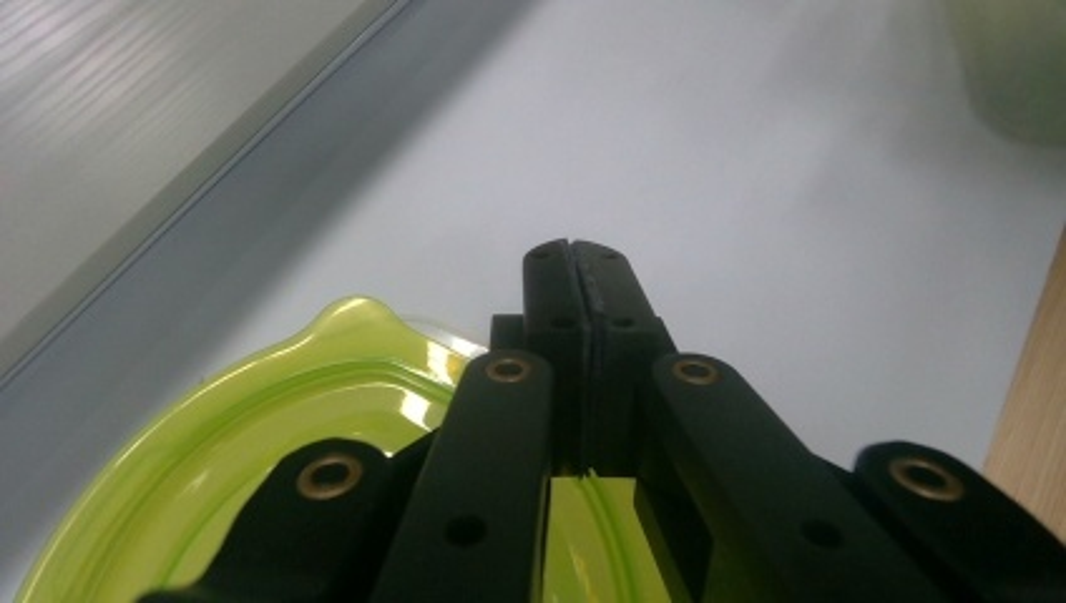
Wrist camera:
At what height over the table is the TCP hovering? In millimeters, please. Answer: 58
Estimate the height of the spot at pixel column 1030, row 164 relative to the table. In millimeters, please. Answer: 0
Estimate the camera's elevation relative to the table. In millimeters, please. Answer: 162
